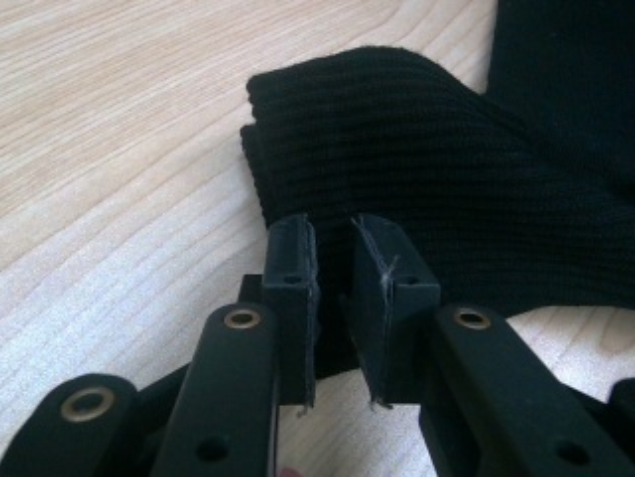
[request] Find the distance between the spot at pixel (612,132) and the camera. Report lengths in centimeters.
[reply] 14.0 centimeters
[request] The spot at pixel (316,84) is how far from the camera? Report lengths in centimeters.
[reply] 9.9 centimeters
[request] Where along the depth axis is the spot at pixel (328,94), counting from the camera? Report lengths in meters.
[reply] 0.100 meters
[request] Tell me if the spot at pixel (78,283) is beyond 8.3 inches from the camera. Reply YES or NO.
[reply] NO
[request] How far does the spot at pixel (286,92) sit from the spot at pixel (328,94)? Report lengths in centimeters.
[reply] 1.0 centimeters
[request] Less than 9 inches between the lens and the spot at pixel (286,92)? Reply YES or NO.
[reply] YES
